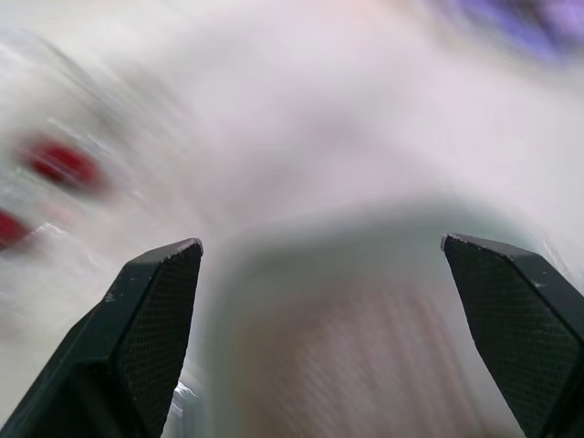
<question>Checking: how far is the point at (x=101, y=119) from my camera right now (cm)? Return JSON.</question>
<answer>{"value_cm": 27.6}</answer>
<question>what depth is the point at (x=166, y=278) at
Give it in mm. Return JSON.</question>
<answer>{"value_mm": 74}</answer>
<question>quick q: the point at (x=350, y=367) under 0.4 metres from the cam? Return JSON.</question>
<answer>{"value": true}</answer>
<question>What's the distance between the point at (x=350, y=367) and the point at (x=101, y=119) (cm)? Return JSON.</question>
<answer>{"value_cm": 25.3}</answer>
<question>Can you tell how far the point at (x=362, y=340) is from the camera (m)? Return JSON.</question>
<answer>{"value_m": 0.190}</answer>
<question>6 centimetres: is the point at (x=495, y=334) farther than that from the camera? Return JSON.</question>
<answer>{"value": true}</answer>
